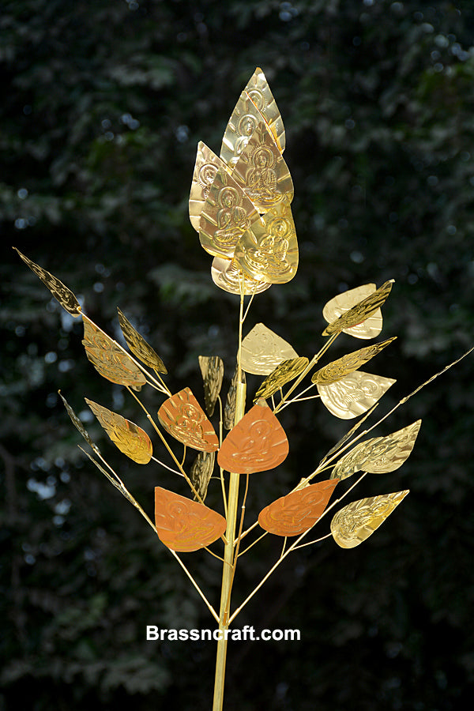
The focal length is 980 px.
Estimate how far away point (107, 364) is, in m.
0.804
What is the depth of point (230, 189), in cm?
80.9
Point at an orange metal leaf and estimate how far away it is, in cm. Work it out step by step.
Position in the image: (297, 509)
Edge pixels: (264, 528), (337, 481)
Apparent size = sqrt((337 - 264)^2 + (528 - 481)^2) = 87 px
Actual size: about 7.0 cm
Depth = focal length * actual size / apparent size = 980 * 7.0 / 87 = 78.9 cm
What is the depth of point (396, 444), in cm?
78.1
